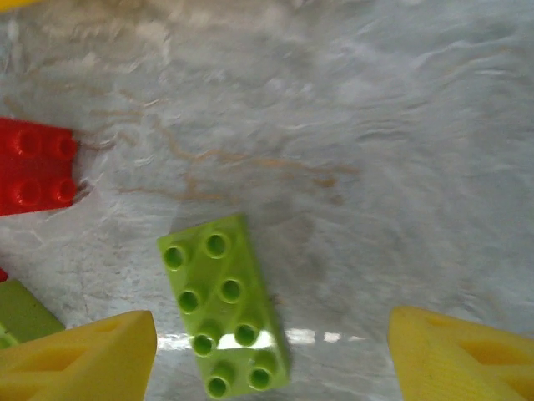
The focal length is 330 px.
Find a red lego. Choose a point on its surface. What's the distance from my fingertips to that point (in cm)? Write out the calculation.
Where the fingertips would meet: pixel (271, 324), depth ≈ 9.3 cm
Red lego: pixel (37, 152), depth ≈ 11.1 cm
Forward = object depth − fingertip depth = 11.1 − 9.3 = 1.8 cm
Right of the fingertips ≈ -8.0 cm
Down from the fingertips ≈ -5.2 cm
Straight-line distance = √(forward² + right² + down²) = √(1.8² + (-8.0)² + (-5.2)²) = 9.7 cm
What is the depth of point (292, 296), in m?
0.121
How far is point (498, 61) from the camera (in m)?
0.104
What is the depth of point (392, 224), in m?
0.113
